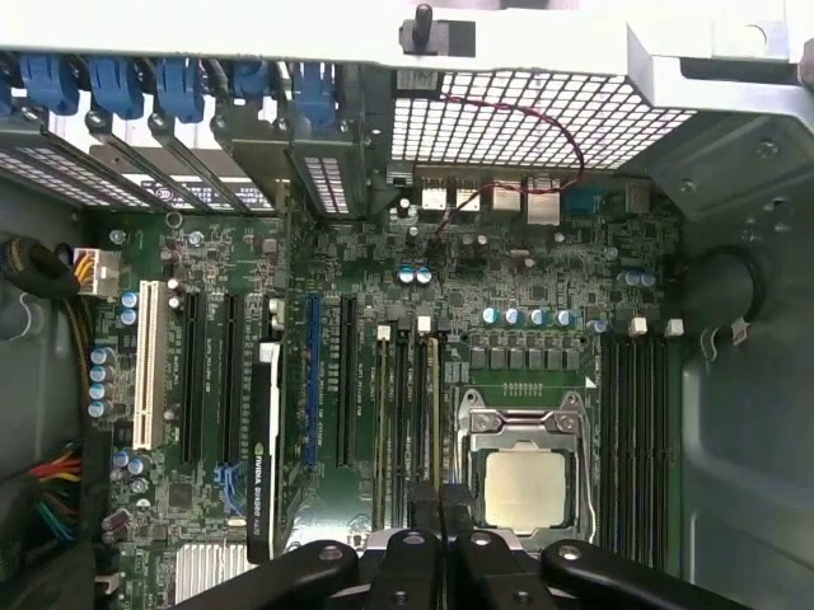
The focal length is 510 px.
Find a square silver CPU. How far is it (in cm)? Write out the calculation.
Pixel: (524, 489)
Edge pixels: (525, 447), (525, 533)
Size in pixels = 533 - 447 = 86 px
Physical size ≈ 4.5 cm
Depth = focal length * physical size / size in pixels = 510 * 4.5 / 86 = 26.7 cm
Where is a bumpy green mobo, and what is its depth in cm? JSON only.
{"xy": [382, 253], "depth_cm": 27.6}
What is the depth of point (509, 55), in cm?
12.9
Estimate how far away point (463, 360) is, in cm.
27.6
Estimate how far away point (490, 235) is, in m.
0.28
